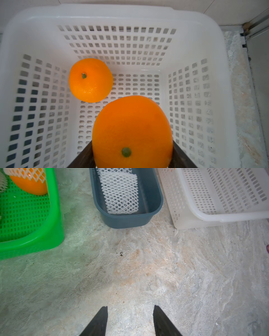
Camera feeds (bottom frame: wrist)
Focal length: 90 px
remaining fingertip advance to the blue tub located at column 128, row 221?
The blue tub located at column 128, row 221 is 6.7 inches ahead.
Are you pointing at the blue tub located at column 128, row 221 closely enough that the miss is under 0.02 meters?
No.
